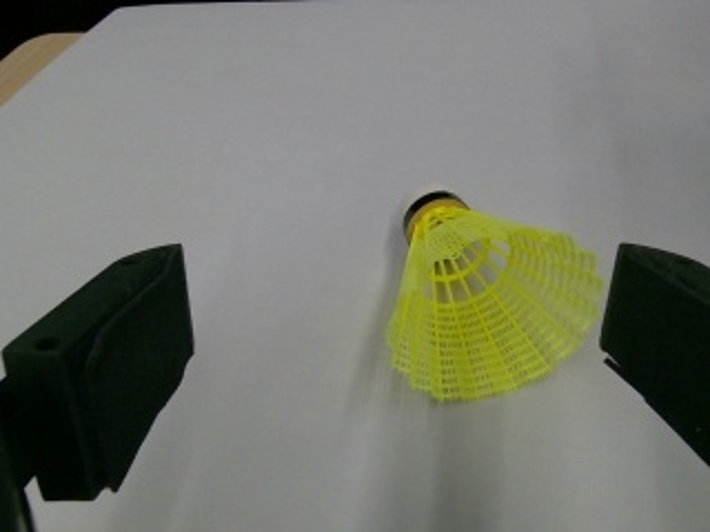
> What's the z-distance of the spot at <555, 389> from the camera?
It's about 6.1 in away.
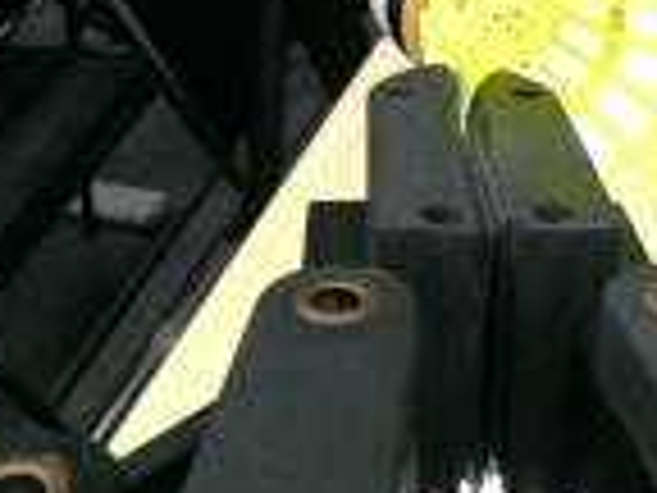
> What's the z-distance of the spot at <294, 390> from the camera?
It's about 2.6 in away.
